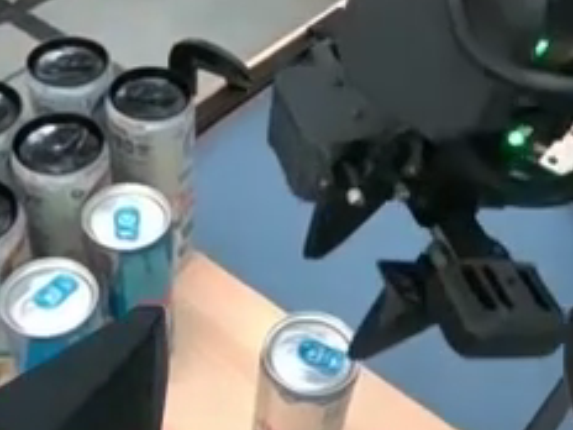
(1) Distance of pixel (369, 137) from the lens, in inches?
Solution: Its depth is about 12.3in.
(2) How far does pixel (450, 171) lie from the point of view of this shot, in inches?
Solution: Roughly 13.1in from the viewpoint.
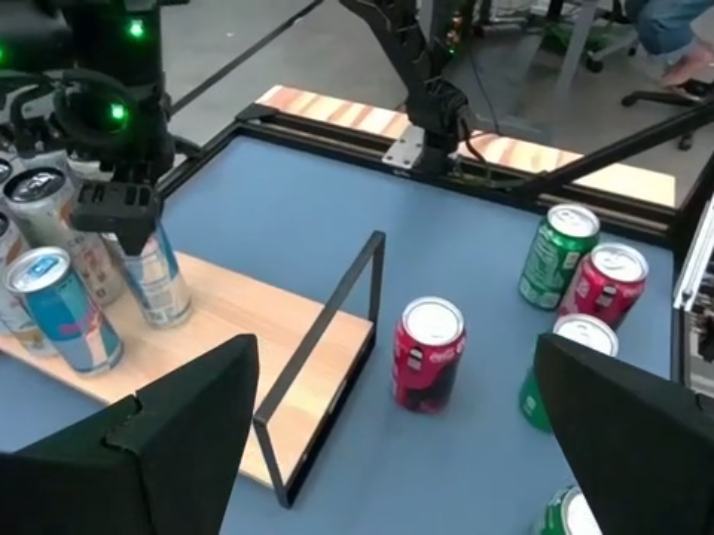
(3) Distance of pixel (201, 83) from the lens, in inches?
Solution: Its depth is about 110.9in.
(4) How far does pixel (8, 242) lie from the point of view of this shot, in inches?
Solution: Roughly 16.1in from the viewpoint.
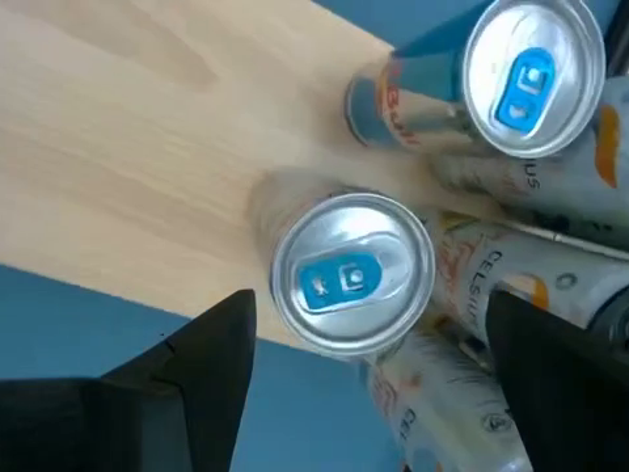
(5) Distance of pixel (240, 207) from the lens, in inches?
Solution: Its depth is about 9.9in.
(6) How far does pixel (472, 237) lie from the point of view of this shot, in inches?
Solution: Roughly 7.9in from the viewpoint.
